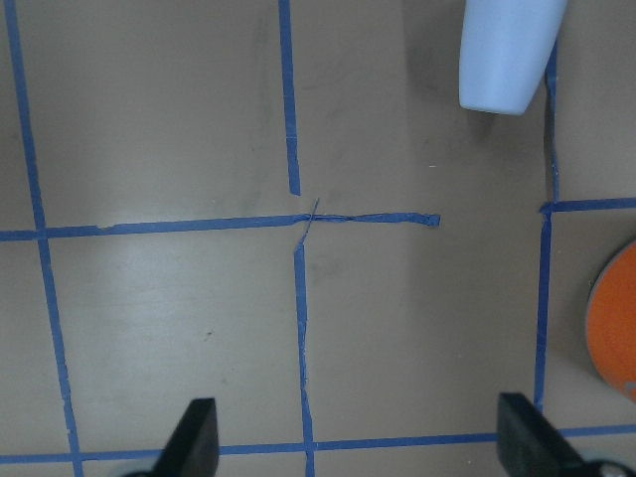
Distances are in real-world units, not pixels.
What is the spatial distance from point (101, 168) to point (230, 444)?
0.31m

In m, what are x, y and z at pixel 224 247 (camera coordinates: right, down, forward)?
(-0.096, 0.012, 0.442)

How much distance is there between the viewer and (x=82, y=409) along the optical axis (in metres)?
0.47

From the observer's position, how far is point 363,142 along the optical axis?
42.6cm

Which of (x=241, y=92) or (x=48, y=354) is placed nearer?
(x=241, y=92)

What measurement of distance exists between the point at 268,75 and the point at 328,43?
0.198 ft

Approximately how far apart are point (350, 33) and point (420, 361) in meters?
0.32

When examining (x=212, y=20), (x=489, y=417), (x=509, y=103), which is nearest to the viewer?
(x=509, y=103)

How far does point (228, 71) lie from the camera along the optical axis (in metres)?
0.41

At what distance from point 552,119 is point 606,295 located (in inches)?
6.69

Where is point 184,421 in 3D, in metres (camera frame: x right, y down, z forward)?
(-0.039, 0.052, 0.128)

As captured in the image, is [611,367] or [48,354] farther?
[48,354]

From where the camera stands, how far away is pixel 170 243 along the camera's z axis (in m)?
0.44

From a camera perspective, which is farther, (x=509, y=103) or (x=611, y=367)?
(x=611, y=367)

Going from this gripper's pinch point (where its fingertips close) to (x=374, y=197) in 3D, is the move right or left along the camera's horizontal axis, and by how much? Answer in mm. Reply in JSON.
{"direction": "right", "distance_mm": 37}

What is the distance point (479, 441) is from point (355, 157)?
1.062ft

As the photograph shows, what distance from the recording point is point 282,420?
476 millimetres

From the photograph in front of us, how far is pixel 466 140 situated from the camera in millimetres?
426

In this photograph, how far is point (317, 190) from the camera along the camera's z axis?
433 mm

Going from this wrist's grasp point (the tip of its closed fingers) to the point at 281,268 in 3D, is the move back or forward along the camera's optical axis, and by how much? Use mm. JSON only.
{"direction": "forward", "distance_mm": 287}

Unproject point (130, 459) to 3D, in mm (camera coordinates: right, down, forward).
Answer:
(-204, 237, 483)

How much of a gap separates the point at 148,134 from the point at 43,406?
30.2cm

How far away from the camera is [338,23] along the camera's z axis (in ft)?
1.33

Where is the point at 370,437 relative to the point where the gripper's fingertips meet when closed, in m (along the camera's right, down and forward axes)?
(0.037, 0.152, 0.320)

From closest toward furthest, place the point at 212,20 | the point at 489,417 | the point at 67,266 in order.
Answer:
the point at 212,20 → the point at 67,266 → the point at 489,417

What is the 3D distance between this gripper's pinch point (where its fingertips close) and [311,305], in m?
0.29

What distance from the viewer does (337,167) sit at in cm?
42.9
